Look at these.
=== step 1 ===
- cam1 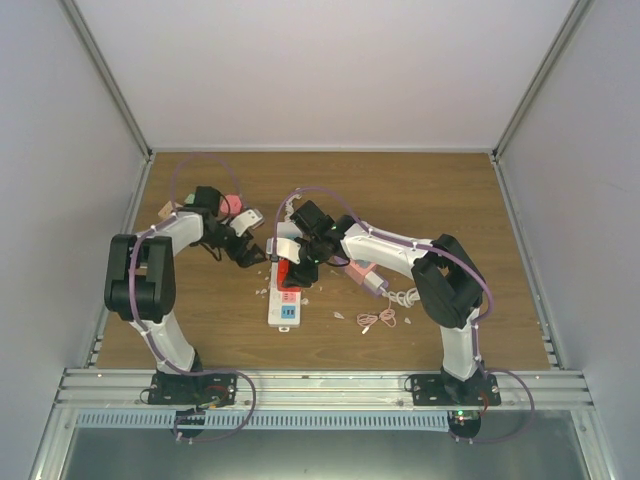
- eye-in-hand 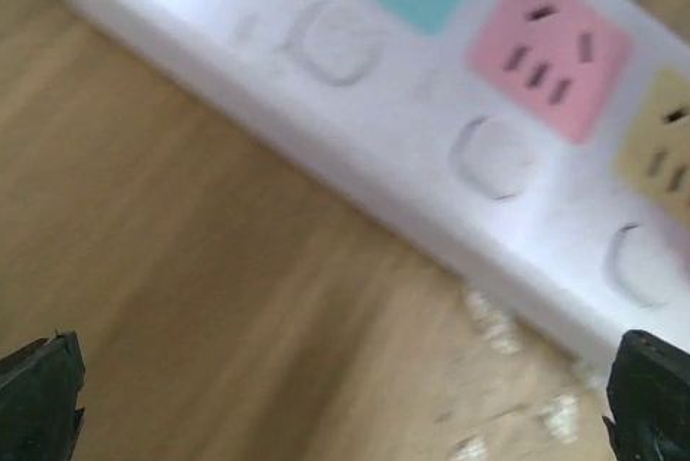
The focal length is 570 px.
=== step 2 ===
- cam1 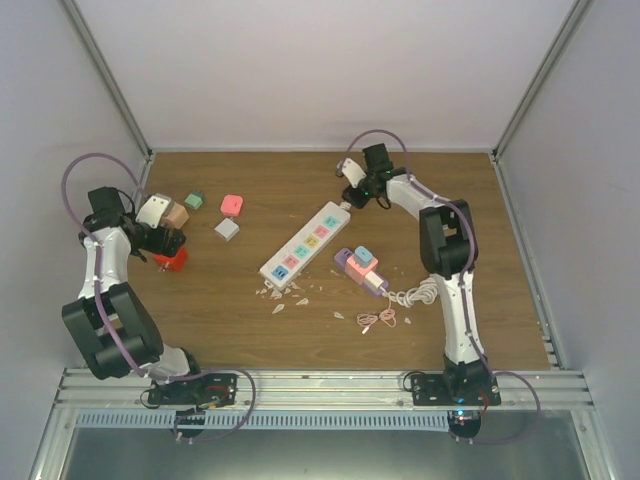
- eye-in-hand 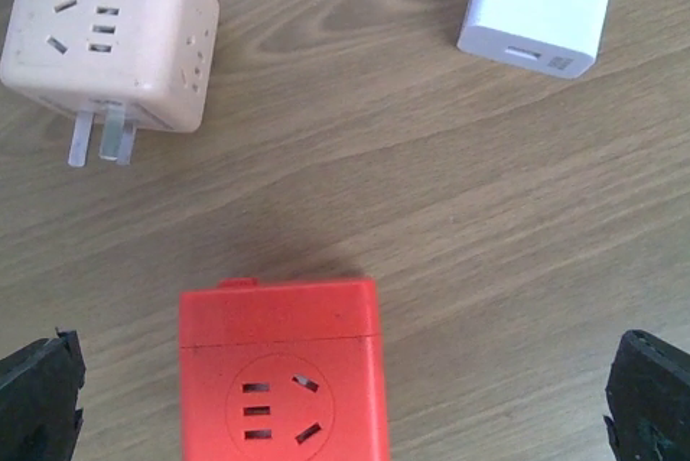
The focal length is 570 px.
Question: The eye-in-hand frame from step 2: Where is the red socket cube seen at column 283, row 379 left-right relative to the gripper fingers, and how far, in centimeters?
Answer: Maybe 1.6 centimetres to the left.

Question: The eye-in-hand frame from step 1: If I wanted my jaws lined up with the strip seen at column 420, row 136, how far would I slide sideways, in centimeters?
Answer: Probably 1.7 centimetres to the right.

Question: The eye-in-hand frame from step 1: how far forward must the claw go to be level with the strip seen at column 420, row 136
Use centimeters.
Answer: The strip seen at column 420, row 136: 3.9 centimetres.

